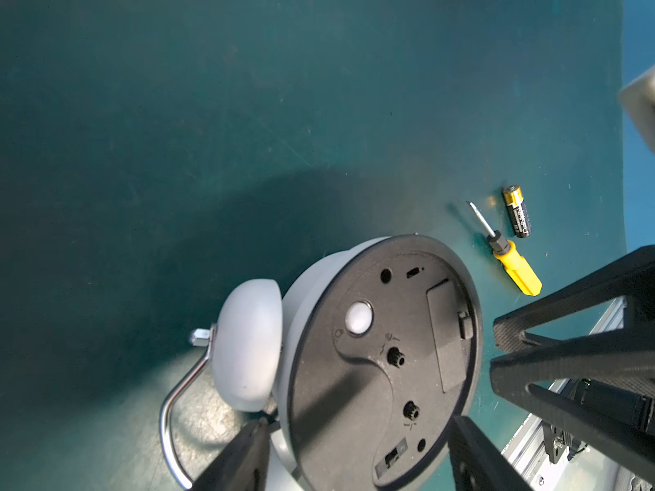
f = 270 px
Operator: what sideways move puts the gripper in line with the screwdriver at (504, 249)? Round it. Say it as you would aloud.
Robot: Right by twelve centimetres
Operator: What is the vertical displacement of the battery at (512, 193) from the gripper axis in the end effector's frame? Round it. Say it as you would aloud.
Robot: Up by three centimetres
Operator: Sideways distance, fingertips to the battery at (512, 193)? Round it. Say it as you would aloud.
Robot: Right by thirteen centimetres
Operator: After a 30 centimetres push forward along its pointing axis, is the end effector still shy of the battery at (512, 193)? Yes or no?
Robot: No
Operator: How far in front of the end effector tip, along its axis, is the screwdriver at (504, 249)? Round it. Say it as you would aloud.
Robot: Sixteen centimetres
